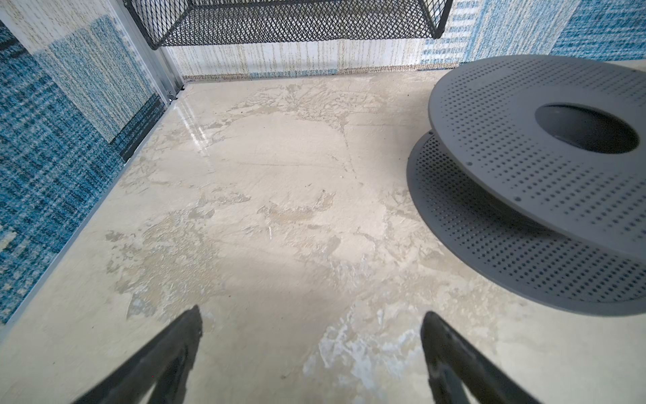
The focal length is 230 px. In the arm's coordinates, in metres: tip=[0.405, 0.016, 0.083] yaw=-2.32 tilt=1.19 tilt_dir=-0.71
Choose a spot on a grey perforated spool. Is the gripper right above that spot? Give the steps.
Grey perforated spool: at (524, 157)
Going straight down, the gripper lands at: (316, 355)
Offset right in the image ≈ 0.135 m
Offset up in the image ≈ 0.084 m
Image right, in the arm's axes = (cos(yaw), sin(yaw)) = (cos(-2.32), sin(-2.32)) = (-0.681, -0.732)
Image up, in the arm's axes = (-sin(yaw), cos(yaw)) = (0.732, -0.681)
Move = offset right · image right + offset up · image up = 0.135 · (-0.681, -0.732) + 0.084 · (0.732, -0.681) = (-0.030, -0.156) m
Goal = tip + move = (0.405, 0.016) + (-0.030, -0.156) = (0.375, -0.140) m
Distance to move = √((-0.030)² + (-0.156)²) = 0.159 m
Lined up (within 0.02 m)? 0.159 ≥ 0.02, so no
